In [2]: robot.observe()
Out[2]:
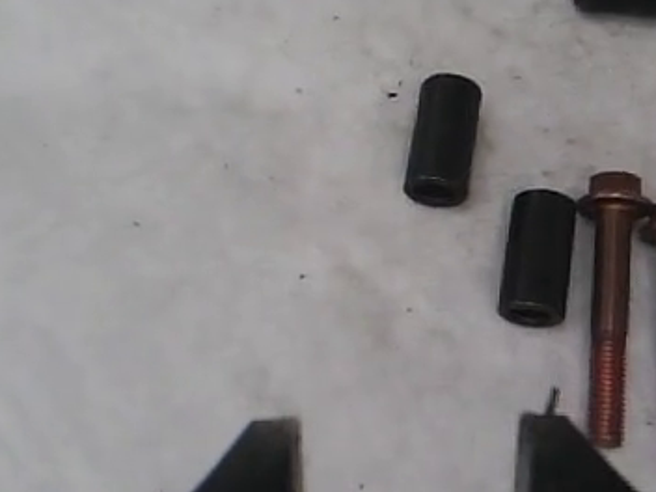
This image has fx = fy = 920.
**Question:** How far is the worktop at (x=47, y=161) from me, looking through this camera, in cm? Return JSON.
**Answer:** {"value_cm": 24.4}

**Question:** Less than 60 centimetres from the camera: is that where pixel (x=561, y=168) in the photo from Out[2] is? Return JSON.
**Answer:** {"value": true}

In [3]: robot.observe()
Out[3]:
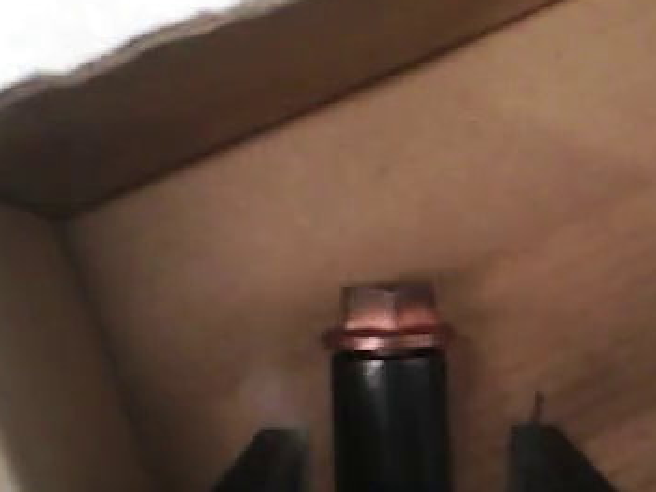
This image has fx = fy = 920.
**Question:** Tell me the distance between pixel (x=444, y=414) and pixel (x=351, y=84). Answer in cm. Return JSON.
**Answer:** {"value_cm": 5.7}

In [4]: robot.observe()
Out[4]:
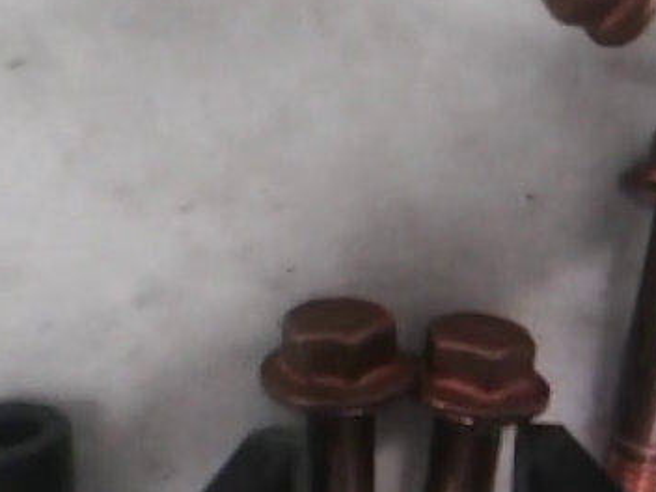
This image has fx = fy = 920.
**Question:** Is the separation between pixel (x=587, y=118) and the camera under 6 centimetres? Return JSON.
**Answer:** {"value": false}

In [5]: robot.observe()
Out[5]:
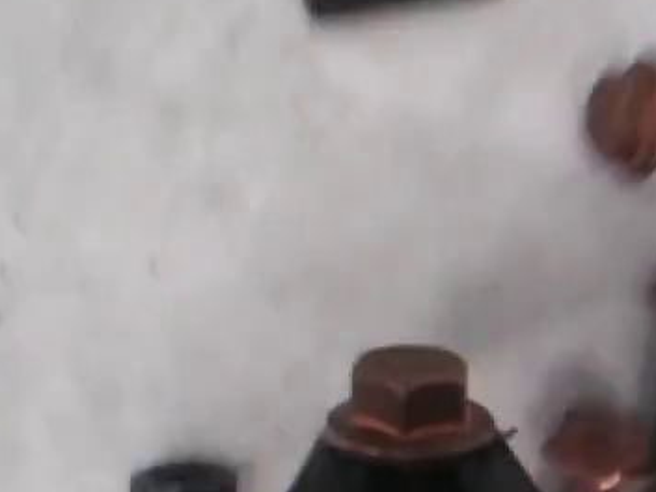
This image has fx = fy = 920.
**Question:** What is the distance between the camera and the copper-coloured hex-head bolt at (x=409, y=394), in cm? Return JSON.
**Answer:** {"value_cm": 10.0}

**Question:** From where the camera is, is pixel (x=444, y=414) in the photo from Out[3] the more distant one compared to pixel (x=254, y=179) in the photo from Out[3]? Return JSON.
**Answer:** {"value": false}

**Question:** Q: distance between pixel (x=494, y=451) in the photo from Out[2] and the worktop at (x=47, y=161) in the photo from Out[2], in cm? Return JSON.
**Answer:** {"value_cm": 13.6}

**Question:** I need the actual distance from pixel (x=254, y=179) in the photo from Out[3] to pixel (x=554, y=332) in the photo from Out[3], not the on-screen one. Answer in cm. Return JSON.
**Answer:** {"value_cm": 5.7}

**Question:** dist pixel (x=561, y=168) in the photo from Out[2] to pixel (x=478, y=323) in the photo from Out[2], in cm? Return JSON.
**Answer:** {"value_cm": 5.4}

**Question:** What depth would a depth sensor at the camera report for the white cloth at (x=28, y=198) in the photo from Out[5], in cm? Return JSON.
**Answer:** {"value_cm": 16.3}

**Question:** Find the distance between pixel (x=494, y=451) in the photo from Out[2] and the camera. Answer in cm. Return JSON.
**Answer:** {"value_cm": 22.7}

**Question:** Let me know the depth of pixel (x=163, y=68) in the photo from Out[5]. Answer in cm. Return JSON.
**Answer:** {"value_cm": 16.2}

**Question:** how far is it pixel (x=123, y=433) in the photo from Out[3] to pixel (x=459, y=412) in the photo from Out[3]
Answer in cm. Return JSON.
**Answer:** {"value_cm": 5.4}

